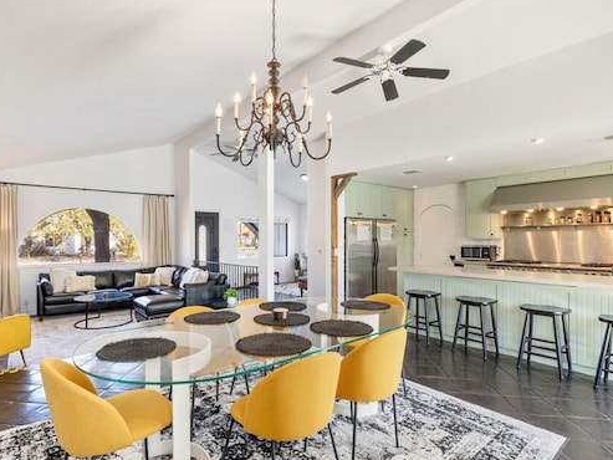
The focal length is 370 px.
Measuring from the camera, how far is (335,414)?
8.86 feet

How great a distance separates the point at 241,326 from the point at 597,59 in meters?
3.81

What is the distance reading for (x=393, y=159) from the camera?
16.9 ft

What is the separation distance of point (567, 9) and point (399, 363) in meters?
3.08

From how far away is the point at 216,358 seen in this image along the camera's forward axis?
180 cm

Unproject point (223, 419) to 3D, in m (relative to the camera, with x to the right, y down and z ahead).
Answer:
(-0.62, 1.39, 2.63)

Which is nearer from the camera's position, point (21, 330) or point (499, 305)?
point (21, 330)

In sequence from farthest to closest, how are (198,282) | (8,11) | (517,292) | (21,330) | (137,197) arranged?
(137,197)
(198,282)
(517,292)
(21,330)
(8,11)

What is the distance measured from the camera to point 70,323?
18.1 ft

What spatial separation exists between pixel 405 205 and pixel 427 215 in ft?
1.45

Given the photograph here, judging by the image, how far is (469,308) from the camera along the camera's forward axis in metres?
4.55

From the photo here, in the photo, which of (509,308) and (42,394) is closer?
(42,394)

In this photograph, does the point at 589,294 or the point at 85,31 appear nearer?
the point at 85,31

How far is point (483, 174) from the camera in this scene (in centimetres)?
596

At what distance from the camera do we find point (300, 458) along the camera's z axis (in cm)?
216

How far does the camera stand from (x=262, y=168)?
5.60 metres

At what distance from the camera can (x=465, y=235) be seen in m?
6.62

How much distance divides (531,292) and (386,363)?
8.89 ft

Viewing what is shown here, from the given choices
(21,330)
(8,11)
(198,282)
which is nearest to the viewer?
(8,11)

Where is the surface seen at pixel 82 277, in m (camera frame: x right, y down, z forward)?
(-3.98, 0.85, 6.29)

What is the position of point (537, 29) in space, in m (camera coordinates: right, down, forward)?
(1.96, -1.71, 3.35)

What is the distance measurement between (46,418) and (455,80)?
491 cm

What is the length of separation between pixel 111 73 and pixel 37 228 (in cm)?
468
